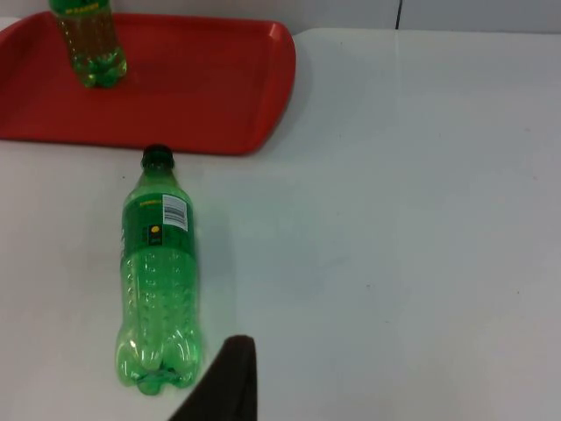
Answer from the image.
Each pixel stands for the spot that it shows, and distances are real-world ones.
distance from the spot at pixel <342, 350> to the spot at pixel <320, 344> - 0.018 m
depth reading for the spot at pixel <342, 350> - 0.427 m
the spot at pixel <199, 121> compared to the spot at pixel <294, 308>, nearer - the spot at pixel <294, 308>
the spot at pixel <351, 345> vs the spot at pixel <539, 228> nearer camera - the spot at pixel <351, 345>
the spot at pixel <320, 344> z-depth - 0.431 m
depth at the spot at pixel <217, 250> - 0.495 m
